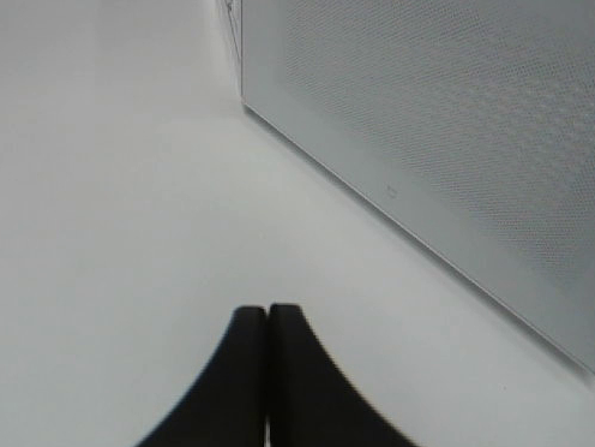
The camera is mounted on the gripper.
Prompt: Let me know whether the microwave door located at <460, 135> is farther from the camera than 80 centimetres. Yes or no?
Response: no

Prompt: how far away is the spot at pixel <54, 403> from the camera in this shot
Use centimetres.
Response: 36

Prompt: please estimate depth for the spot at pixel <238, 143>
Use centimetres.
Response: 52

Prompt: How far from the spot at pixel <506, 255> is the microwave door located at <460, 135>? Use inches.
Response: 3

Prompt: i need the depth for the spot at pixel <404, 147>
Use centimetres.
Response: 41

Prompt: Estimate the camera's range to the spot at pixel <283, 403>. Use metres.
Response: 0.09

